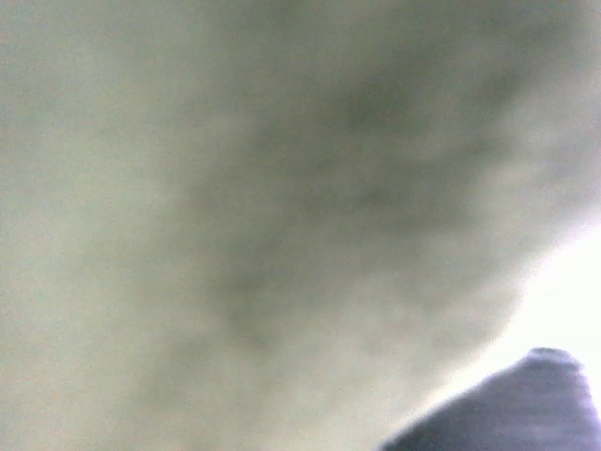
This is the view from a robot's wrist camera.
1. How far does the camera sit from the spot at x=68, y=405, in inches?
around 0.9 inches
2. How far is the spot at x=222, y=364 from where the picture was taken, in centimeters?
around 2.3 centimeters
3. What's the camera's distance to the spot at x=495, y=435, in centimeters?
around 2.8 centimeters
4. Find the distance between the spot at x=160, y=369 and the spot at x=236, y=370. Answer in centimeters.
around 0.5 centimeters
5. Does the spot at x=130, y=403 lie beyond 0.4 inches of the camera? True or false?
true
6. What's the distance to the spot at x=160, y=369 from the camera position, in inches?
around 0.9 inches
